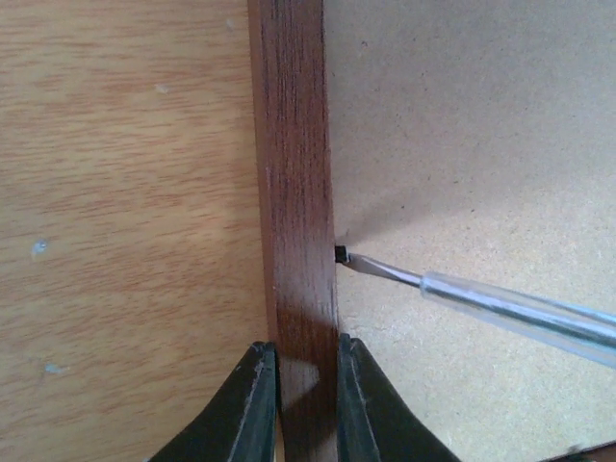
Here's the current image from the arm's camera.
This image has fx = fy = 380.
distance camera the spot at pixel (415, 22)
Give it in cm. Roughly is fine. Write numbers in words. Ten centimetres.
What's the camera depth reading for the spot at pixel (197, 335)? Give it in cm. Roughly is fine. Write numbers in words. Ten centimetres.
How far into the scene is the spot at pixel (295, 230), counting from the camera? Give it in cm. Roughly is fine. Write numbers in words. Nine centimetres.
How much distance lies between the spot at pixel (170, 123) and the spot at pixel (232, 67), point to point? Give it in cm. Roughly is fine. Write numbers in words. Two centimetres.
